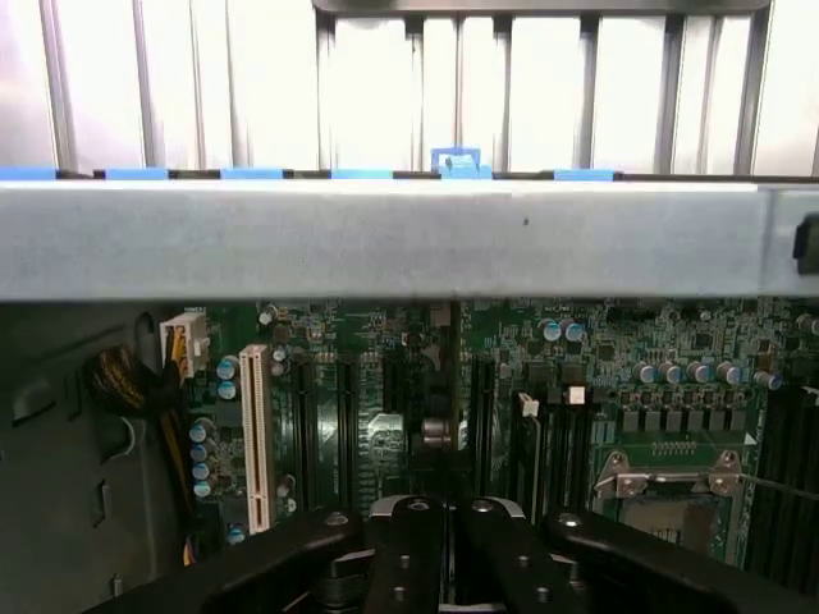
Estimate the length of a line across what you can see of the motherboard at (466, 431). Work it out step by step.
Physical size ≈ 27.2 cm
Opposite edges: (191, 431), (763, 431)
Size in the image = 763 - 191 = 572 px
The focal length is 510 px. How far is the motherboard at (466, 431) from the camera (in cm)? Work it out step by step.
Distance from the camera = focal length × physical size / size in the image = 510 × 27.2 / 572 = 24.3 cm
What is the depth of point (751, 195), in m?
0.074
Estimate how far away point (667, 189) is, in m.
0.073
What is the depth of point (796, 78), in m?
0.233
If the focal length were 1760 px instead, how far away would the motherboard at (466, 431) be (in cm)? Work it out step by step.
Distance from the camera = focal length × physical size / size in the image = 1760 × 27.2 / 572 = 83.7 cm
